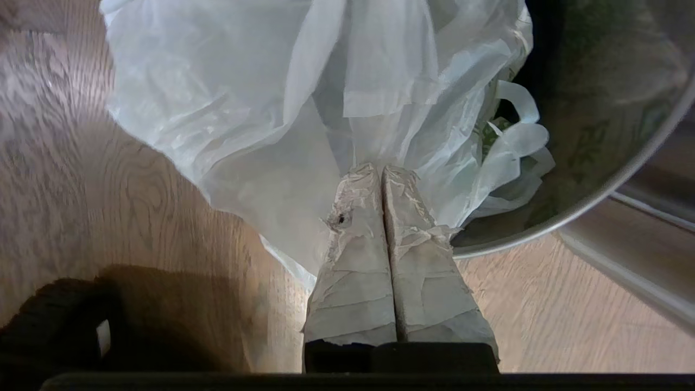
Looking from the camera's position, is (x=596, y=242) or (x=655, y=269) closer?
(x=655, y=269)

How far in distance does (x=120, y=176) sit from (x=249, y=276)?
0.714 ft

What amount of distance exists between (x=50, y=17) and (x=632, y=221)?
0.676m

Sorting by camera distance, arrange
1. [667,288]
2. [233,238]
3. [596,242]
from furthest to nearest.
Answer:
1. [233,238]
2. [596,242]
3. [667,288]

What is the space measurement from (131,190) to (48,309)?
0.165 metres

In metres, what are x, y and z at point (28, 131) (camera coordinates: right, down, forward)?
(-0.416, -0.082, 0.455)

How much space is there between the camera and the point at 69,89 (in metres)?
0.437

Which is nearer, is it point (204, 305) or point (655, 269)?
point (655, 269)

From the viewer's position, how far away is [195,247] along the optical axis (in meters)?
0.491

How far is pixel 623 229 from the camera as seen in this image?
1.140ft

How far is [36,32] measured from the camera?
420 mm

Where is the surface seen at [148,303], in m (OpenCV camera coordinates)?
(-0.299, 0.164, 0.522)

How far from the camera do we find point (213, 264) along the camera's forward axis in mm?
498

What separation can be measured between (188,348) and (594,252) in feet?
1.903

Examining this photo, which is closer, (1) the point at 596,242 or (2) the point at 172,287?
(1) the point at 596,242

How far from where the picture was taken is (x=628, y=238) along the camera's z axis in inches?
13.49

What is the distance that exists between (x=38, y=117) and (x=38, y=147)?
0.136 ft

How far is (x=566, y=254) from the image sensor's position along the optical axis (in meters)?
0.476

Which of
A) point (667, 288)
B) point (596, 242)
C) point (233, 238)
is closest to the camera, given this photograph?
point (667, 288)

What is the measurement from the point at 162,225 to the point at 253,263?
0.441 feet

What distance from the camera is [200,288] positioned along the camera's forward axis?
0.510 m

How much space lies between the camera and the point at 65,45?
1.387 ft

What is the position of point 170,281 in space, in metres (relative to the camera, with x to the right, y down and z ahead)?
(-0.259, 0.126, 0.509)
